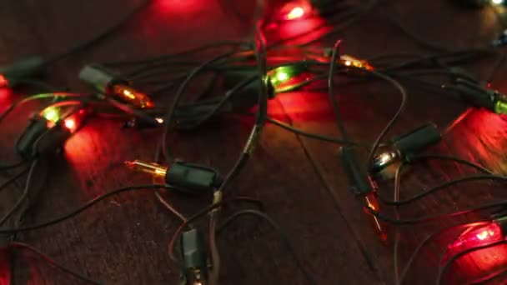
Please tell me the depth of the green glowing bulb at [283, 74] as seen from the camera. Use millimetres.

Approximately 234 millimetres

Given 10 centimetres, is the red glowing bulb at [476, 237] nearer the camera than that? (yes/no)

No

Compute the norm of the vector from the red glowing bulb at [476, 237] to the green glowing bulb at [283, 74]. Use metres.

Approximately 0.082 metres

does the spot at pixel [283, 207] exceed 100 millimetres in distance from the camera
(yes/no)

Yes

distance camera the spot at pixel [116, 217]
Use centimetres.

Approximately 21.6 centimetres

